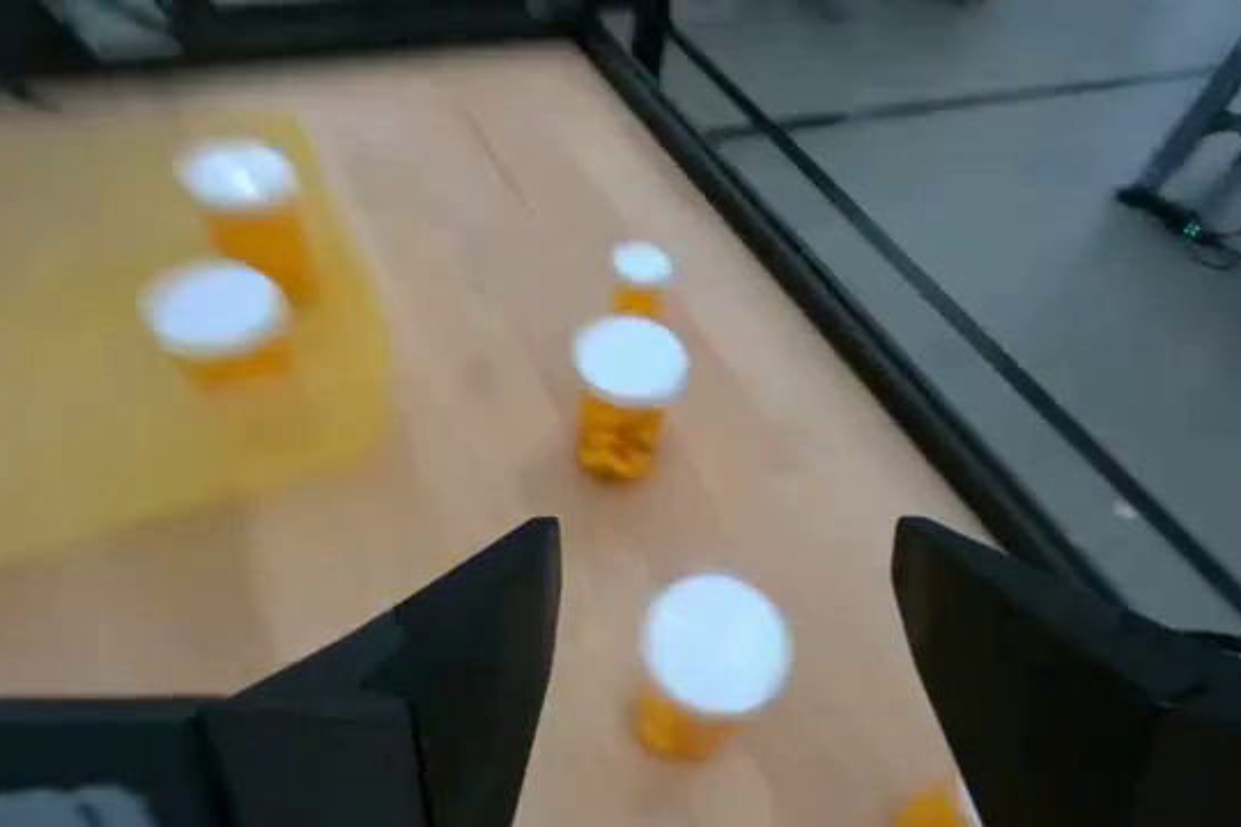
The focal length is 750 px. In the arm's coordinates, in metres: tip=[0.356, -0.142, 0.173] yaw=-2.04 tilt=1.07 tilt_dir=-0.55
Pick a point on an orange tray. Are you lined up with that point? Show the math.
Orange tray: pixel (76, 444)
Going straight down, the gripper lands at: (611, 825)
Error right in the picture ≈ -0.229 m
Error up in the picture ≈ 0.134 m
Picture right, in the arm's axes = (cos(yaw), sin(yaw)) = (cos(-2.04), sin(-2.04)) = (-0.452, -0.892)
Picture up, in the arm's axes = (-sin(yaw), cos(yaw)) = (0.892, -0.452)
Move = error right × picture right + error up × picture up = -0.229 × (-0.452, -0.892) + 0.134 × (0.892, -0.452) = (0.223, 0.144) m
New position = tip + move = (0.356, -0.142) + (0.223, 0.144) = (0.579, 0.002) m
Distance to move = √(0.223² + 0.144²) = 0.265 m
Lined up (within 0.02 m)? 0.265 ≥ 0.02, so no
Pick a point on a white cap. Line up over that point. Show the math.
White cap: pixel (713, 635)
Going straight down, the gripper lands at: (611, 825)
Error right in the picture ≈ 0.023 m
Error up in the picture ≈ 0.040 m
Picture right, in the arm's axes = (cos(yaw), sin(yaw)) = (cos(-2.04), sin(-2.04)) = (-0.452, -0.892)
Picture up, in the arm's axes = (-sin(yaw), cos(yaw)) = (0.892, -0.452)
Move = error right × picture right + error up × picture up = 0.023 × (-0.452, -0.892) + 0.040 × (0.892, -0.452) = (0.025, -0.039) m
New position = tip + move = (0.356, -0.142) + (0.025, -0.039) = (0.381, -0.181) m
Distance to move = √(0.025² + (-0.039)²) = 0.046 m
Lined up to begin with (within 0.02 m)? 0.046 ≥ 0.02, so no
